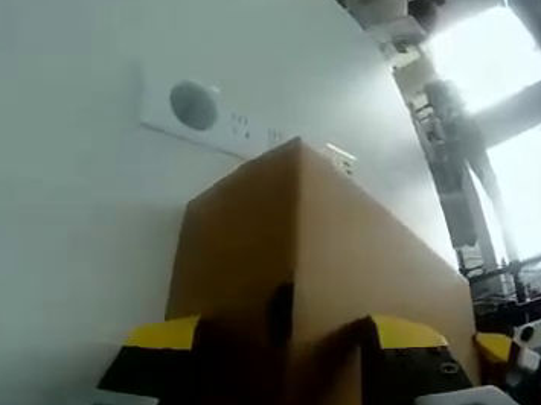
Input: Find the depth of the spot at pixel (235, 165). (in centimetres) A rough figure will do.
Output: 25
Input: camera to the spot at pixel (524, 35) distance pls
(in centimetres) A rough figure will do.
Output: 326
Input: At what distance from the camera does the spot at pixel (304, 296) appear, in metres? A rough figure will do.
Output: 0.11
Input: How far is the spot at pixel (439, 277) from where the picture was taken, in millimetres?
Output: 225
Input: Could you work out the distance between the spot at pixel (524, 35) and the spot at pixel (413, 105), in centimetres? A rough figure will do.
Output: 231
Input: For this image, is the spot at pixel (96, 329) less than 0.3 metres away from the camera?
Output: yes
